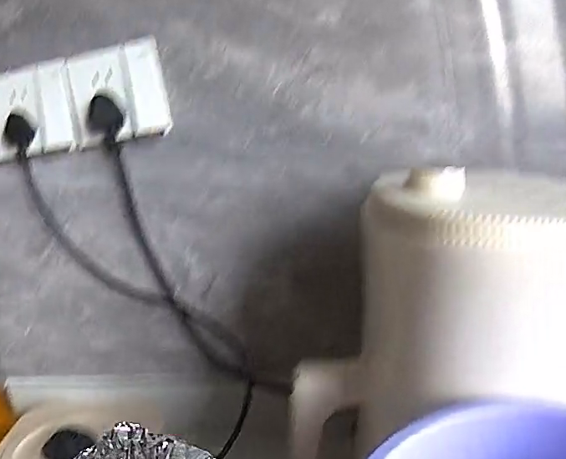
| the surface at column 449, row 349 vs the surface at column 83, row 103 nearer | surface at column 449, row 349 |
| depth to the surface at column 56, row 13 (cm) | 42.9 |
| camera range to the surface at column 135, row 242 (cm) | 48.2 |
